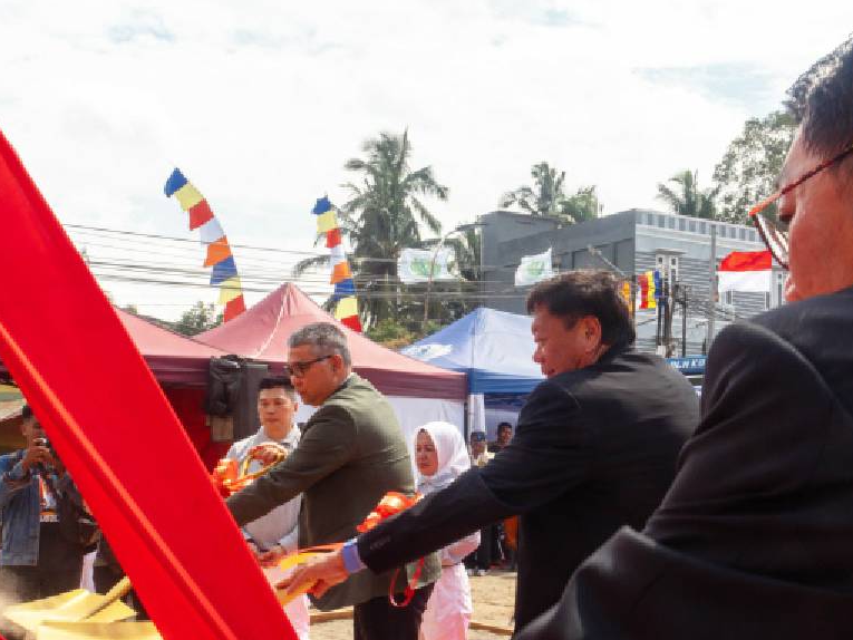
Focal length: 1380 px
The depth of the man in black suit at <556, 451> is 2.54 m.
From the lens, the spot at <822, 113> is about 1.53 m away.
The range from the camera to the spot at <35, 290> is 2.12 m.
